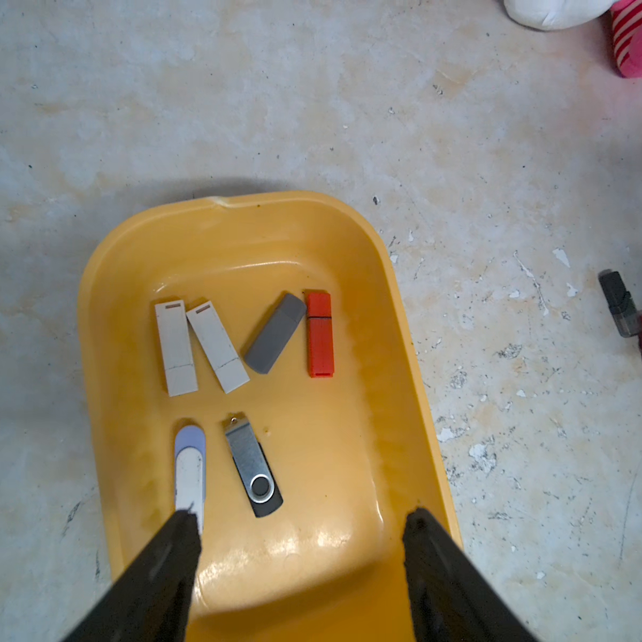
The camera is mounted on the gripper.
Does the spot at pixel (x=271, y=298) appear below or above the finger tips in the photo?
The spot at pixel (x=271, y=298) appears above the finger tips in the photo.
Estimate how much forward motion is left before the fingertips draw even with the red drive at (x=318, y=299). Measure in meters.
Still 0.169m.
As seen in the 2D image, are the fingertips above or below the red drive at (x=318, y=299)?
In the 2D image, the fingertips are below the red drive at (x=318, y=299).
